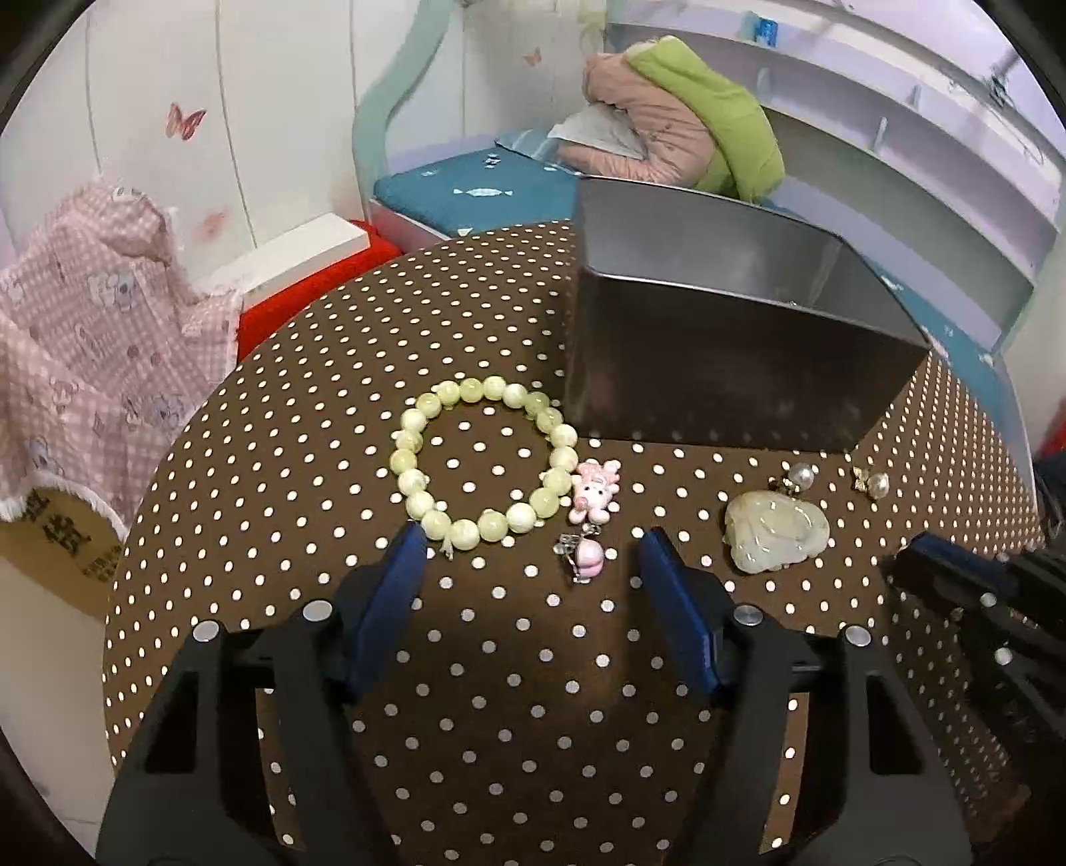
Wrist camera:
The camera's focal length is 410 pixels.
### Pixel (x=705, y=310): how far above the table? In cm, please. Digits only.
6.1

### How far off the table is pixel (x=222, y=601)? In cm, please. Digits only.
0.0

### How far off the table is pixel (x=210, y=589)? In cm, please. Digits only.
0.0

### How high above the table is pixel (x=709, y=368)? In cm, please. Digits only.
4.0

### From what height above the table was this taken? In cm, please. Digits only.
12.1

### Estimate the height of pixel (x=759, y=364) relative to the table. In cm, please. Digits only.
4.5

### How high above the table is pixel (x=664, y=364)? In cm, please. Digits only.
3.9

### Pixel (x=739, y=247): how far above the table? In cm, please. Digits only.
4.4

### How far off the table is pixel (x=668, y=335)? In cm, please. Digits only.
5.1

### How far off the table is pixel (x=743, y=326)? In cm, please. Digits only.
5.8

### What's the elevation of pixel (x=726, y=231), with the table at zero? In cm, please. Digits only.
5.2

